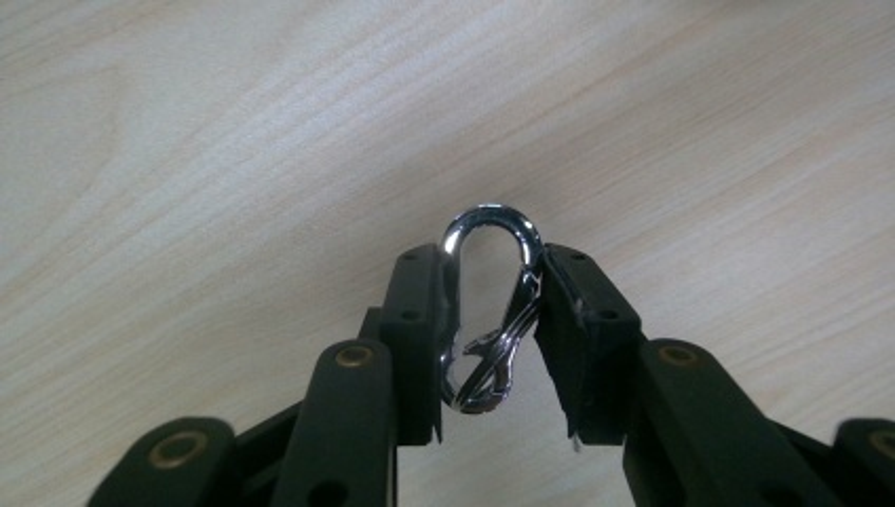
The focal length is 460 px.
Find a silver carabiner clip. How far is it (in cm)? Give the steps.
Location: (475, 396)
Opposite edges: (491, 203), (491, 408)
Size in pixels = 408 - 203 = 205 px
Real size ≈ 4.2 cm
Distance = focal length * real size / size in pixels = 460 * 4.2 / 205 = 9.4 cm
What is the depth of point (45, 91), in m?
0.116
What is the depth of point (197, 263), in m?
0.129
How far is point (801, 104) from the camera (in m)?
0.133
